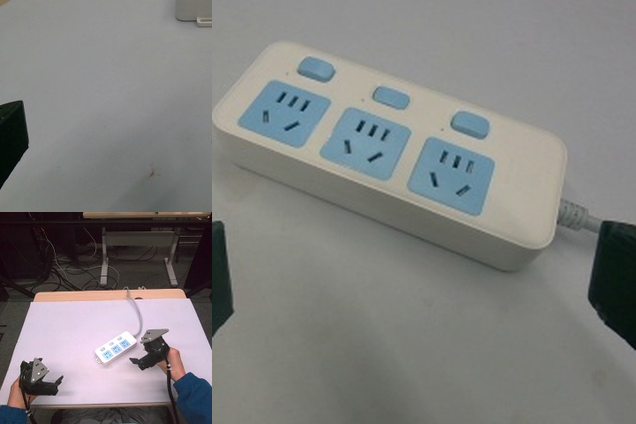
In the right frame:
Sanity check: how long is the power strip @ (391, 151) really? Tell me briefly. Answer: Estimated 16.4cm.
